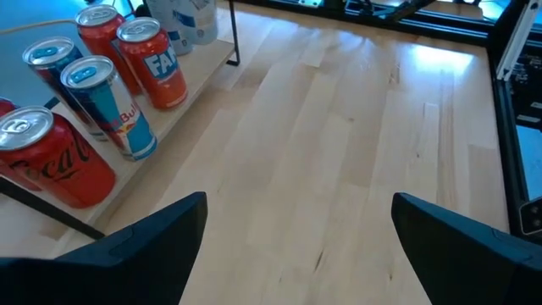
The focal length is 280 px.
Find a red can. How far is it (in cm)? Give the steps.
Pixel: (146, 47)
Edge pixels: (134, 72), (174, 52)
Apparent span = √((174 - 134)² + (72 - 52)²) = 45 px
Physical span ≈ 6.0 cm
Depth = focal length × physical span / apparent span = 280 × 6.0 / 45 = 37.3 cm
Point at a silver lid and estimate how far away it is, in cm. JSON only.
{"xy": [27, 123], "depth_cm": 25.8}
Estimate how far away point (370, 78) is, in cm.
54.0
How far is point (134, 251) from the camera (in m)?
0.062
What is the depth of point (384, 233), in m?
0.365
